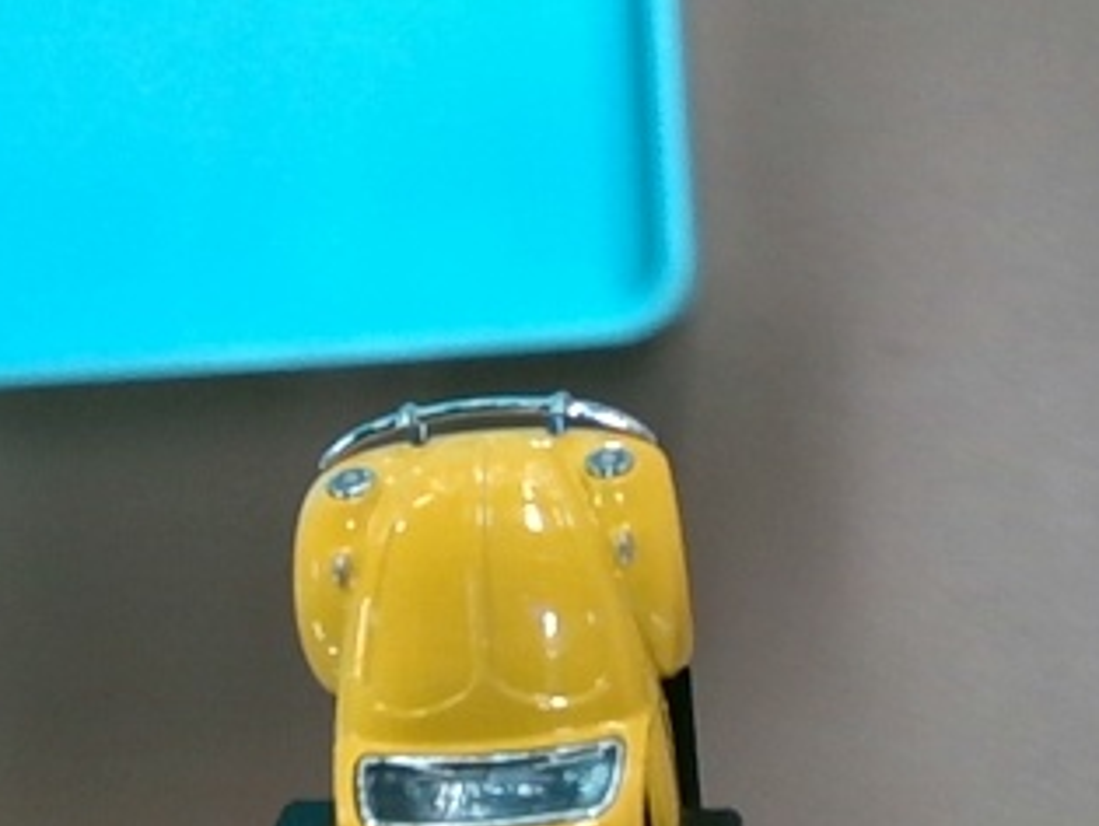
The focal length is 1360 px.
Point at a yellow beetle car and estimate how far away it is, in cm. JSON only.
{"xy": [495, 621], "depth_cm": 14.6}
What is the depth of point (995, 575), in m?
0.32
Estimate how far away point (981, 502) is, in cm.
32.0
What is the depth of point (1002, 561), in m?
0.32
